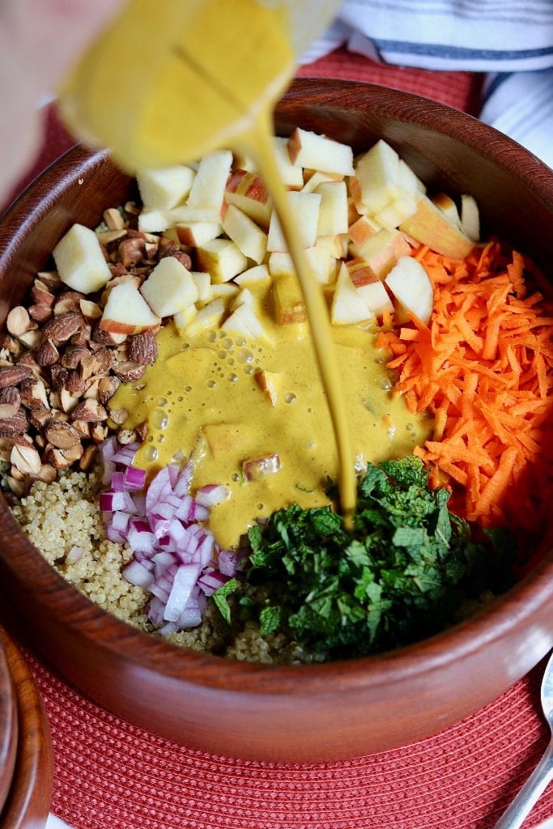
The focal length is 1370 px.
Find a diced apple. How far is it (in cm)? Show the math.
Location: (437, 231)
Opposite edges: (413, 214), (468, 253)
Size in the image = sqrt((468 - 413)^2 + (253 - 214)^2) = 67 px
Physical size ≈ 3.0 cm
Depth = focal length * physical size / size in the image = 1370 * 3.0 / 67 = 61.3 cm
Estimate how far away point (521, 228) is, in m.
0.597
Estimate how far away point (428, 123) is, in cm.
59.1
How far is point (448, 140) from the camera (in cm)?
59.2
